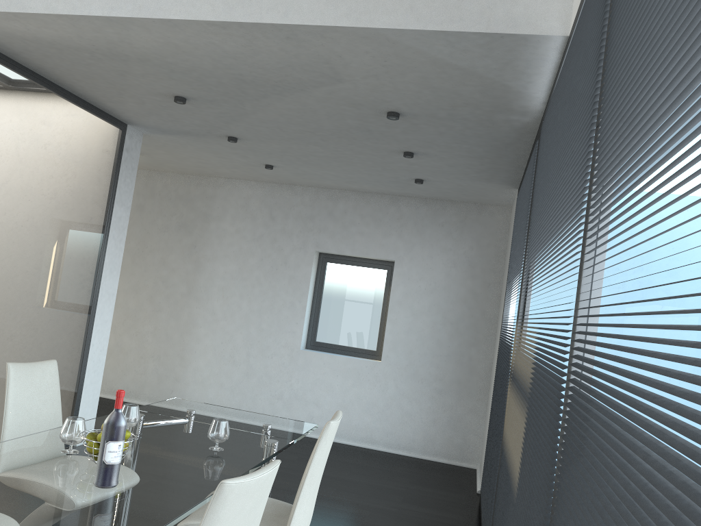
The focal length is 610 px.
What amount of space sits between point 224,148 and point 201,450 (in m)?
3.42

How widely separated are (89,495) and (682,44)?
2.03m

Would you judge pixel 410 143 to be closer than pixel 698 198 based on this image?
No

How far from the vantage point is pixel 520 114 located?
353 cm

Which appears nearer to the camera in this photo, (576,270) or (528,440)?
(576,270)

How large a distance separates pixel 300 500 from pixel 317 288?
4.38 metres

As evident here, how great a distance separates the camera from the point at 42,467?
2.18 m

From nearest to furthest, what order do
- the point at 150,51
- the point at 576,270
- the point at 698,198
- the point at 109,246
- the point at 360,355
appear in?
the point at 698,198 < the point at 576,270 < the point at 150,51 < the point at 109,246 < the point at 360,355

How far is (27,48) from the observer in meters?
3.61

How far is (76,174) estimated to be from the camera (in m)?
4.57

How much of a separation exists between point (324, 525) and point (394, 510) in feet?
2.35

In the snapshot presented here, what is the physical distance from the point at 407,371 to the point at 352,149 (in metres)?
2.61

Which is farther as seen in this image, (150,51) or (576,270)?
(150,51)

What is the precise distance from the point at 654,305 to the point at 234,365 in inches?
247

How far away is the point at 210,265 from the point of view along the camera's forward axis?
694 centimetres

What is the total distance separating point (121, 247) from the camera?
5.25 meters

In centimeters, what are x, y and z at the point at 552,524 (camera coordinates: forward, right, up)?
(139, 46, -60)

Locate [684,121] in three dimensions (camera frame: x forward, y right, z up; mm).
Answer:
(810, 445, 189)

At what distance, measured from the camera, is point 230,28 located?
2923 mm

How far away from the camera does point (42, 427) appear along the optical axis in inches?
119

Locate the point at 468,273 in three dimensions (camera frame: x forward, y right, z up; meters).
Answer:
(6.36, 1.24, -0.11)

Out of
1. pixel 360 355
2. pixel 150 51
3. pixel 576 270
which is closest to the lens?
pixel 576 270

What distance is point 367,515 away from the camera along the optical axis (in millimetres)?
4328
